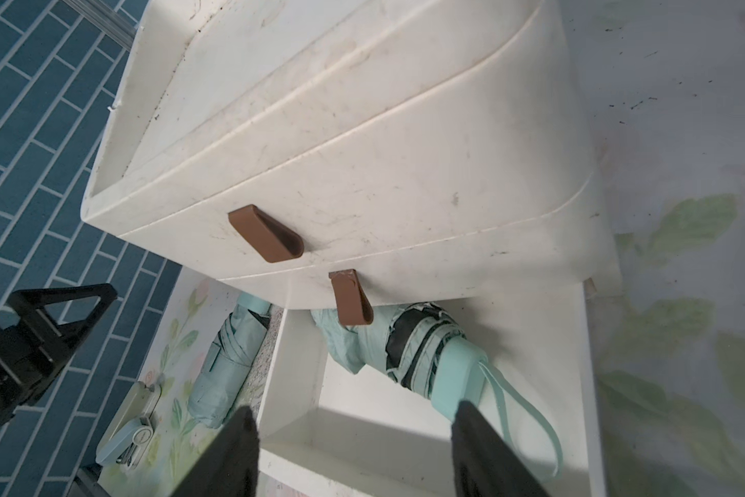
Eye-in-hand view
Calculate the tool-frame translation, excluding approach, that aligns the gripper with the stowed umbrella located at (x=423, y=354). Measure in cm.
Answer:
right 5.5 centimetres, down 10.5 centimetres
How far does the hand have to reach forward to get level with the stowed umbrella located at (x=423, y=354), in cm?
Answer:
approximately 12.1 centimetres
